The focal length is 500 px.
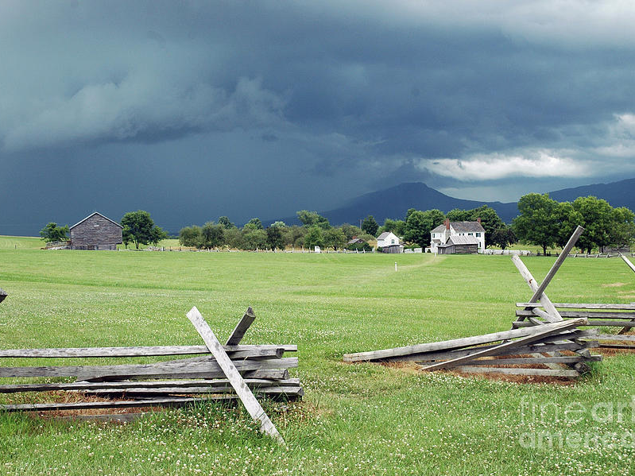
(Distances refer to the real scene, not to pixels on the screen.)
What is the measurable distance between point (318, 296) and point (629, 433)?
89.4ft

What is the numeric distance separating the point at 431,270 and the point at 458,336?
52.9 m

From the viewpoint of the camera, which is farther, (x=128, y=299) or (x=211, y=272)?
(x=211, y=272)

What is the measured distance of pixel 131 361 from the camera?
1200 cm

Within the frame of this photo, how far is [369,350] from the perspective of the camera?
13.9 meters

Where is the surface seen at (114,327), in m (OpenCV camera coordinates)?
(-7.10, 3.11, 17.22)

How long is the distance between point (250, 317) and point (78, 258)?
78.4 m

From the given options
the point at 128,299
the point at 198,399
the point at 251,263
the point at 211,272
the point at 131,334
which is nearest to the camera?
the point at 198,399

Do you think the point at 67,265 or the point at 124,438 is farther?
the point at 67,265

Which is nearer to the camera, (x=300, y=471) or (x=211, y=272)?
(x=300, y=471)

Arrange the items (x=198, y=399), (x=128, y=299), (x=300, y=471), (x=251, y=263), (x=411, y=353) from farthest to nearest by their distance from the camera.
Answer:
(x=251, y=263), (x=128, y=299), (x=411, y=353), (x=198, y=399), (x=300, y=471)

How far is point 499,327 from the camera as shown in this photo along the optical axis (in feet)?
63.3

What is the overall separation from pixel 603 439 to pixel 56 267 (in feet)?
215

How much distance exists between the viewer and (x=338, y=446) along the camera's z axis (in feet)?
22.3

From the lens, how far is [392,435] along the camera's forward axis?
7213 millimetres

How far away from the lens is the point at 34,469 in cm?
591

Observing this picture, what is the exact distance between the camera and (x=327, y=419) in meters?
7.69

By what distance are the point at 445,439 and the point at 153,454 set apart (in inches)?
157

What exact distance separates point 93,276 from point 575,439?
5302 centimetres

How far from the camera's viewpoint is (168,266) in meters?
68.0

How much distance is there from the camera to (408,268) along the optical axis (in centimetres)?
7265

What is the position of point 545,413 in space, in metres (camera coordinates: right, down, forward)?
(3.78, 2.92, 8.34)

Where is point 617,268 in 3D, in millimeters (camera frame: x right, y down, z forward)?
(41313, 4199, 69536)
